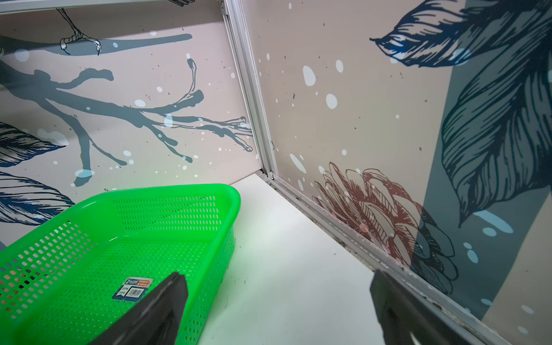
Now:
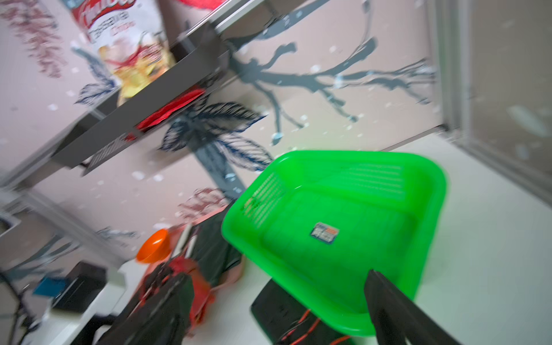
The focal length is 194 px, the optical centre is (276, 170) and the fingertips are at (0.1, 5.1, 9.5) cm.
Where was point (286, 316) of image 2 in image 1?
out of view
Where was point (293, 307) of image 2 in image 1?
out of view
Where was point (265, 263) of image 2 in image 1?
out of view
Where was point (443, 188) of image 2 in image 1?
[236, 206]
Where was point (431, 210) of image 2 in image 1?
[222, 225]
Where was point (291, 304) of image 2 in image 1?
out of view
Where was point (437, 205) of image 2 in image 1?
[230, 220]
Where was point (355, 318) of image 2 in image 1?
out of view
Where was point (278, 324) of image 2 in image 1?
out of view
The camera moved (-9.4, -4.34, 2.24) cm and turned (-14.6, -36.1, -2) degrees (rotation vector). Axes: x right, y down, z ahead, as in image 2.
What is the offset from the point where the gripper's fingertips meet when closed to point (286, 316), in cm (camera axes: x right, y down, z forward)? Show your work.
Match in image 1: out of view, so can't triangulate
Depth by eye ~ 29.5 cm
Right of the camera ~ 1.5 cm
Down from the camera ~ 20.7 cm
Offset = (right, down, depth) - fingertips = (1.5, 20.7, 29.5) - (0.1, 5.1, 9.5) = (1.4, 15.6, 20.0) cm
Between the fingers? no
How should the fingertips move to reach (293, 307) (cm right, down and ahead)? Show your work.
Match in image 1: out of view, so can't triangulate
Depth by eye ~ 29.9 cm
Right of the camera ~ 2.5 cm
Down from the camera ~ 19.7 cm
Offset = (right, down, depth) - fingertips = (2.5, 19.7, 29.9) - (0.1, 5.1, 9.5) = (2.4, 14.6, 20.4) cm
Between the fingers? no
